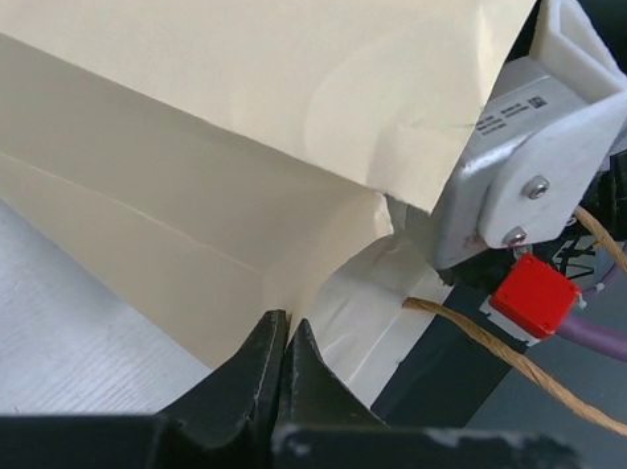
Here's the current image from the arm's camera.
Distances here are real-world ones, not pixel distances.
Operator: How far are the point at (183, 72) and the point at (296, 118) from each other?
Robot: approx. 3.6 cm
Operator: Please give distance of the point at (233, 16) from the point at (501, 283).
Robot: approx. 10.0 cm
Operator: In terms of distance to the camera, which is greater: the point at (430, 342) or the point at (233, 16)?
Robot: the point at (430, 342)
